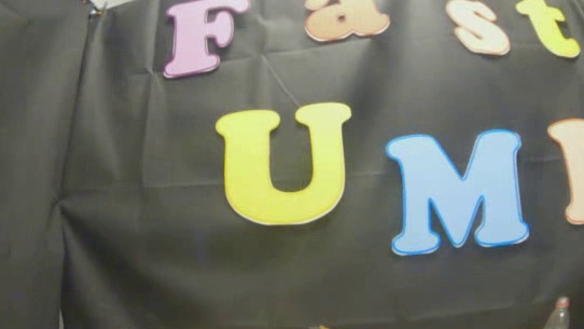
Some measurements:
Can you tell how far the spot at pixel (179, 52) is from the camera? [inches] 43.2
Which sits further from the lens, the spot at pixel (96, 265) or the spot at pixel (80, 128)? spot at pixel (80, 128)
Tell me the distance between the camera and the spot at pixel (63, 87). [inches] 40.8
